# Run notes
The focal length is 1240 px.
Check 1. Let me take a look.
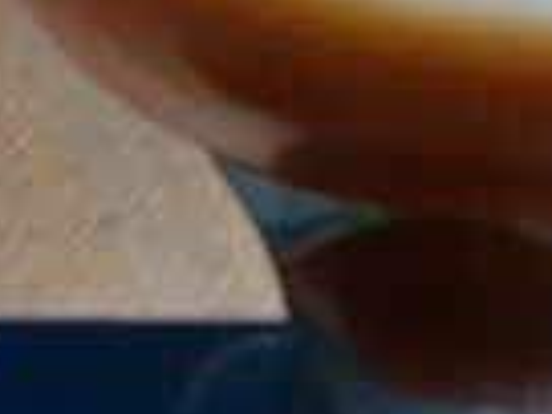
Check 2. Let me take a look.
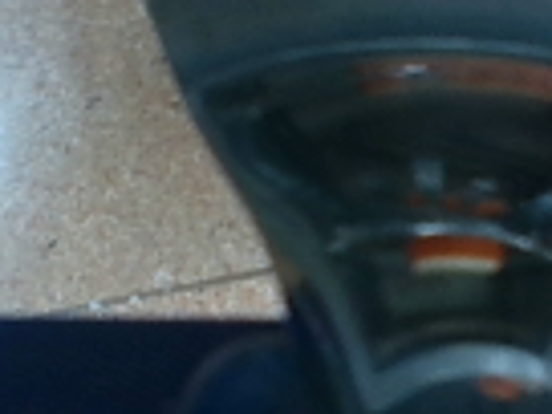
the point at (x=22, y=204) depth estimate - 244 millimetres.
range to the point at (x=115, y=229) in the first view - 377 millimetres.
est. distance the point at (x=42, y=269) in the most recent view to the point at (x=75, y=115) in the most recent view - 31 millimetres.
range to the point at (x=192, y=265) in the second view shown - 246 millimetres.
